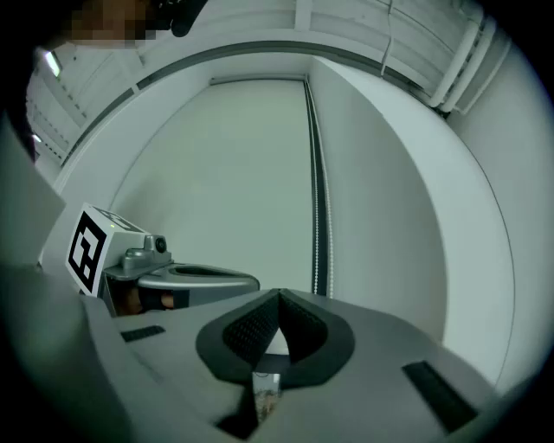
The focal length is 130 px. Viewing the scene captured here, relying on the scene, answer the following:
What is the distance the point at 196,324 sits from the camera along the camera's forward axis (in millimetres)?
47

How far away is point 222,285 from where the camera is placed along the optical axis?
3.72 inches

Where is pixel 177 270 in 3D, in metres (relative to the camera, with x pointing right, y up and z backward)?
(-0.106, -0.052, -0.114)

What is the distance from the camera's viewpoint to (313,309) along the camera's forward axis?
0.221 ft

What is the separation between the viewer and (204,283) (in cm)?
8.9

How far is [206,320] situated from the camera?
0.168ft

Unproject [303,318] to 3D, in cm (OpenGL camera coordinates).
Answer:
(1.6, -6.2, -7.1)

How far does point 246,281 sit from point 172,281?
0.060 meters

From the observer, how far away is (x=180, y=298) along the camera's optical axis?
78 mm

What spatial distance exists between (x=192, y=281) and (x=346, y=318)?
4.24 inches

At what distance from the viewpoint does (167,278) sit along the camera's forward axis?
0.268 ft

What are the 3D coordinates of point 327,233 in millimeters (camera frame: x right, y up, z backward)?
(116, -28, -296)

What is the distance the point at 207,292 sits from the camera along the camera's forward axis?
0.087m

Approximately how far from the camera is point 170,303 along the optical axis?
7.7cm
